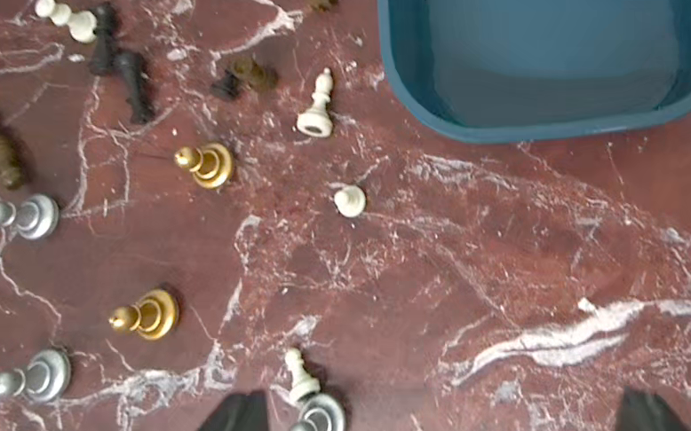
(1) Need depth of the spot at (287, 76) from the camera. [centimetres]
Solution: 37.0 centimetres
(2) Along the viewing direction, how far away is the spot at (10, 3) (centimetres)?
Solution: 44.1 centimetres
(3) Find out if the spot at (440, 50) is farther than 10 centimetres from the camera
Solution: Yes
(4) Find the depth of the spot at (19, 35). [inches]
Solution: 17.2 inches
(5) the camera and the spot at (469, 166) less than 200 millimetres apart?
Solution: No
